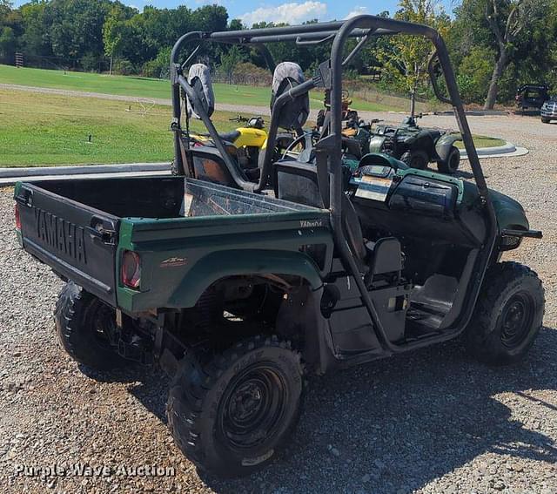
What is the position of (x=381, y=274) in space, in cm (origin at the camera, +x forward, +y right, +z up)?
(400, 64, -17)

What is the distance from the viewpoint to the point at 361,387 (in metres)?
4.41

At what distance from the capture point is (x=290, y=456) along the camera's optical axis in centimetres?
357

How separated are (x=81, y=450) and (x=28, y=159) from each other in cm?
979

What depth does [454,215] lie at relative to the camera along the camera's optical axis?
4270 millimetres

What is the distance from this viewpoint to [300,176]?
3.75 metres

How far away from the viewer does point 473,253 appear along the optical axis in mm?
4520

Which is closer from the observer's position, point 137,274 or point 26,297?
point 137,274

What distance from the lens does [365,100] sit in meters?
44.2

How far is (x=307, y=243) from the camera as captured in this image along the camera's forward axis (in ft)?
11.0

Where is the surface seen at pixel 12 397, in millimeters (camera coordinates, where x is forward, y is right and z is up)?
(4086, -1679, -951)

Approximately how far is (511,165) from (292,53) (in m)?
12.2

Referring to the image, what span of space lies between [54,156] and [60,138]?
10.2ft

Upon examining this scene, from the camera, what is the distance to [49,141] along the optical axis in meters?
15.1

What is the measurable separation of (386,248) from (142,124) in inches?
694

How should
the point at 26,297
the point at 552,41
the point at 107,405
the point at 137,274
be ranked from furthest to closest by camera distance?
1. the point at 552,41
2. the point at 26,297
3. the point at 107,405
4. the point at 137,274

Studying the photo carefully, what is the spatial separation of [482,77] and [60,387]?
4727 cm

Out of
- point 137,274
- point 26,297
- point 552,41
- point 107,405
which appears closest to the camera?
point 137,274

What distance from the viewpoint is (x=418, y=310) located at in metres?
4.73

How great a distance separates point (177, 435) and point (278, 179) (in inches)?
63.8

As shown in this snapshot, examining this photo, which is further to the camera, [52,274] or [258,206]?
[52,274]

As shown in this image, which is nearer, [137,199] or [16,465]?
[16,465]

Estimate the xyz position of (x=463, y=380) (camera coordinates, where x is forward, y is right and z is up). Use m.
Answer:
(4.63, 1.32, -0.95)
